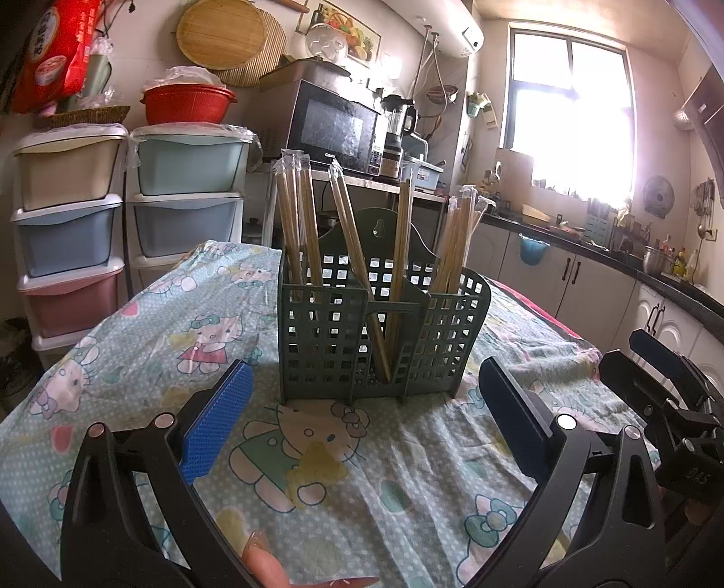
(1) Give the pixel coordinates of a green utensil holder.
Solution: (385, 335)
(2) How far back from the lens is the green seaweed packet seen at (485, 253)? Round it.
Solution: I can't spot any green seaweed packet.
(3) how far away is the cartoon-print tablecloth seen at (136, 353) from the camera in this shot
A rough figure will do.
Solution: 215 mm.
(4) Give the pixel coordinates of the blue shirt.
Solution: This image doesn't seem to have a blue shirt in it.
